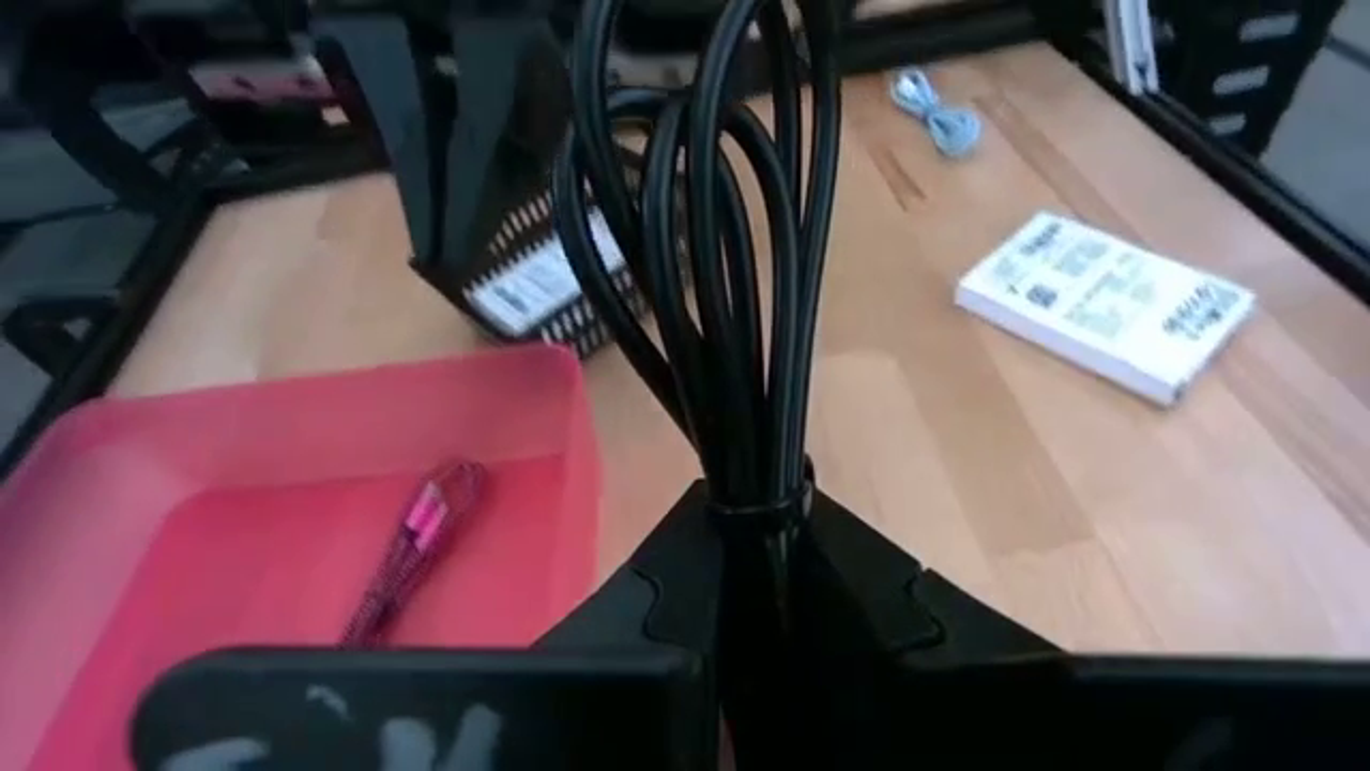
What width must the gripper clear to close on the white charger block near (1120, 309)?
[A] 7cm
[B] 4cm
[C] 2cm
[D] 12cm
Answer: [D]
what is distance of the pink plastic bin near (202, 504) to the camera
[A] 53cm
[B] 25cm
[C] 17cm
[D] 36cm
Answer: [D]
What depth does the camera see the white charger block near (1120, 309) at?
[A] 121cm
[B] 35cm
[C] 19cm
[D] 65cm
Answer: [B]
